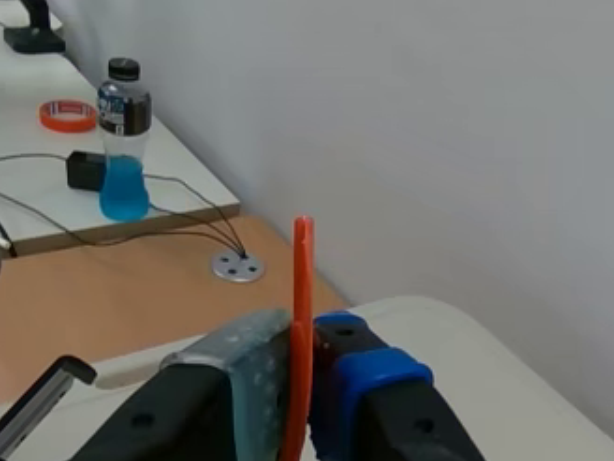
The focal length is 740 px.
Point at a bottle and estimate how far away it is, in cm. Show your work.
Pixel: (126, 104)
Edges: (124, 59), (124, 220)
Span in pixels = 220 − 59 = 161 px
Real span ≈ 22.2 cm
Depth = focal length × real span ÷ span in pixels = 740 × 22.2 ÷ 161 = 102.0 cm
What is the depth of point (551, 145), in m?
0.692
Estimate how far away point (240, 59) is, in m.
1.068
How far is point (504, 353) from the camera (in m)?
0.637
